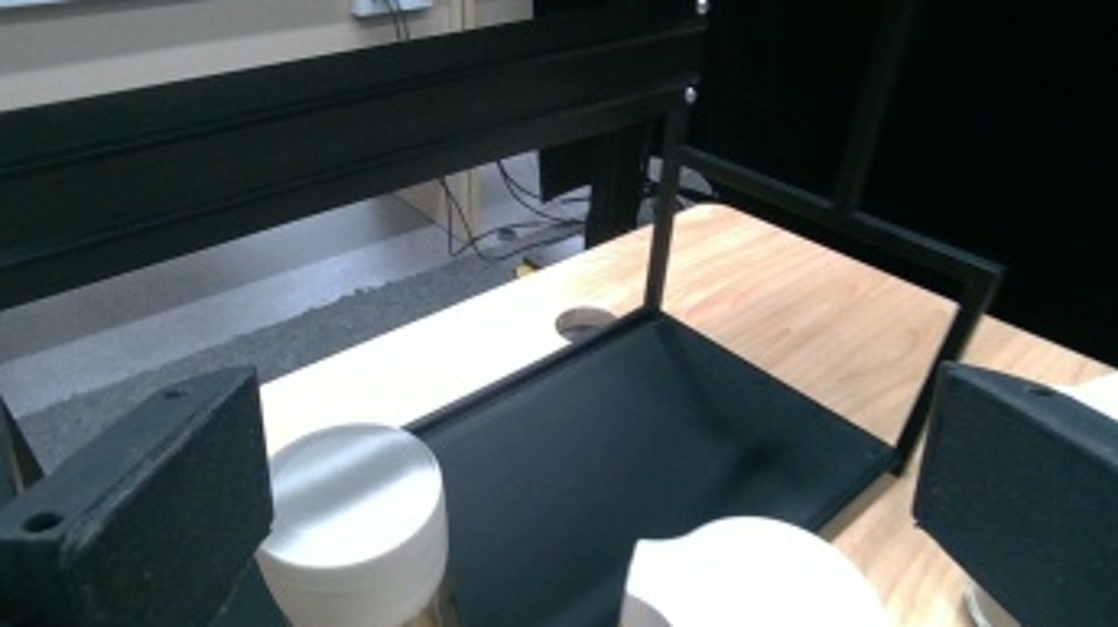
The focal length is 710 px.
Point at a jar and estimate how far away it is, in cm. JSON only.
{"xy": [352, 550], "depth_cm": 18.7}
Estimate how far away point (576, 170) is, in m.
1.617
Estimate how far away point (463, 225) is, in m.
1.985
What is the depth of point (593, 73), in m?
0.347
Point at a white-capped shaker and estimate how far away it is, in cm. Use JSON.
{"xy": [755, 618], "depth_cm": 18.1}
